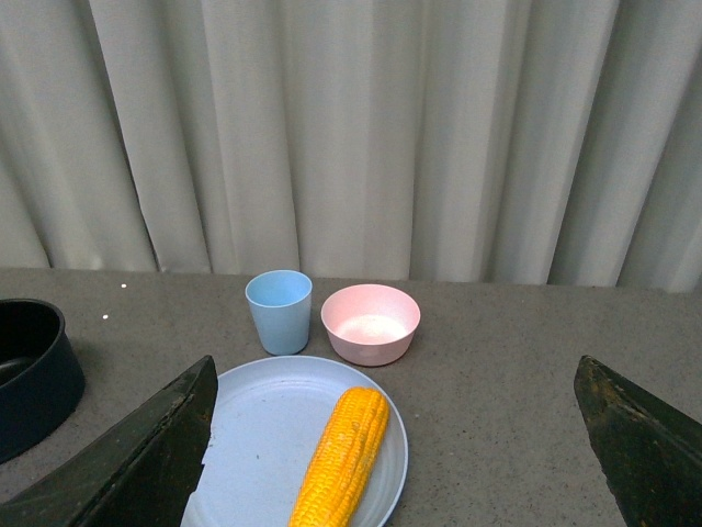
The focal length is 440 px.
Query: Which way is the corn from the gripper, left or right?
Result: Left.
Query: How far is the corn in front of your fingers, counting only the direction they point (centimetres)?
Result: 14.9 centimetres.
